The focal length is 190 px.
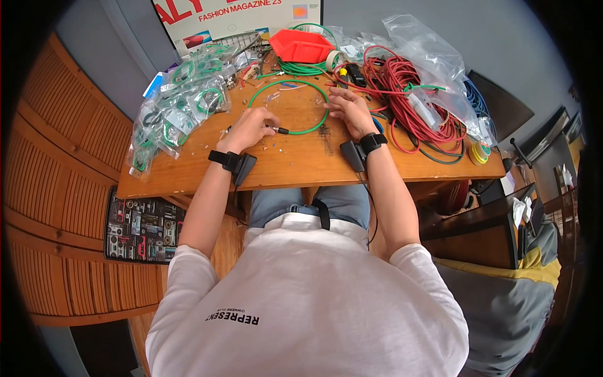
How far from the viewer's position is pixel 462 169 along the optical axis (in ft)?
1.354

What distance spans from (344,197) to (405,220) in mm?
266

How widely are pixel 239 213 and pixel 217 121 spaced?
76.7 centimetres

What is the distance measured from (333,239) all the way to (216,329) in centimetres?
31.0

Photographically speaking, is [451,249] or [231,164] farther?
[451,249]

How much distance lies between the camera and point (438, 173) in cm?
41.7

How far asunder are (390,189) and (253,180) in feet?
0.963

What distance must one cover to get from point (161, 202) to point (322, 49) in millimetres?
1276

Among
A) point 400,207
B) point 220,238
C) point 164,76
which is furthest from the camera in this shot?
point 220,238

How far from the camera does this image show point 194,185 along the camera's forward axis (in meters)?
0.438

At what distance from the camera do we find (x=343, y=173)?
0.421 m

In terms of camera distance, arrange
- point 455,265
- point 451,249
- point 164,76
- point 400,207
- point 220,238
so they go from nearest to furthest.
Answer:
point 400,207
point 164,76
point 455,265
point 451,249
point 220,238

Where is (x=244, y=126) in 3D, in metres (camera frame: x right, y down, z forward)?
(-0.110, -0.134, 0.361)

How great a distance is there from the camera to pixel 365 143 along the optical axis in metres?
0.374

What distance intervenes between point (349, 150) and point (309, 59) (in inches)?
14.75

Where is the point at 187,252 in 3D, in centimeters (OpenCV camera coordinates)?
(-20.0, 10.6, 29.0)

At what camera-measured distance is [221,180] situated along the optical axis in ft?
1.128

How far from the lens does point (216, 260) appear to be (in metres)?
1.148

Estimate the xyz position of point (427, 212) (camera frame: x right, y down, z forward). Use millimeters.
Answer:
(883, 133, 1118)

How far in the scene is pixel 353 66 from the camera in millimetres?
511

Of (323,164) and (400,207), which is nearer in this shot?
(400,207)

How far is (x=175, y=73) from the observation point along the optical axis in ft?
1.385
